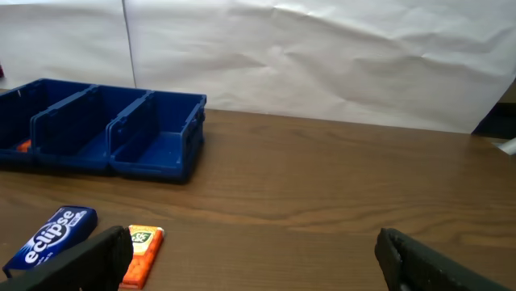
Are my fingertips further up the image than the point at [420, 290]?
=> yes
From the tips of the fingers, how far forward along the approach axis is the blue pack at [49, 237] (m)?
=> 0.102m
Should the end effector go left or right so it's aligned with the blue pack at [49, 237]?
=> left
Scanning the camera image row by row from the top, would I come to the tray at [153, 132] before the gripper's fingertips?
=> yes
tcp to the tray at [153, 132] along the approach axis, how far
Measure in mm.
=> 344mm
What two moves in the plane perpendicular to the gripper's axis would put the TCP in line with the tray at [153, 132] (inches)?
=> 7.4in left, 4.8in down
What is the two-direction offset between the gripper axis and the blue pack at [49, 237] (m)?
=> 0.199m left, 0.119m down
